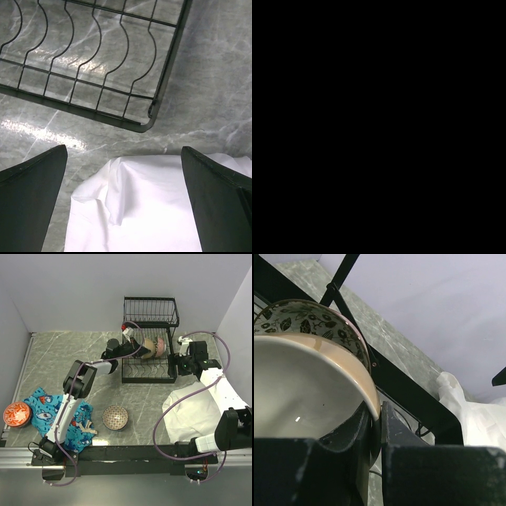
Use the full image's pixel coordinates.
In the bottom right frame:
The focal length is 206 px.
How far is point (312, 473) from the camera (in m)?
0.03
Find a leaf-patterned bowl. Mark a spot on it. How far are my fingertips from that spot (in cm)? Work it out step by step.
Where the fingertips would meet: pixel (378, 405), depth ≈ 14.9 cm
Leaf-patterned bowl: pixel (308, 319), depth ≈ 19.8 cm
Ahead = object depth - fingertip depth = 19.8 - 14.9 = 4.9 cm
Right of the fingertips ≈ -6.9 cm
Down from the fingertips ≈ -7.7 cm
Distance = √(ahead² + right² + down²) = √(4.9² + (-6.9)² + (-7.7)²) = 11.4 cm
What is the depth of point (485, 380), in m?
0.61
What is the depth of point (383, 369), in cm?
27.9
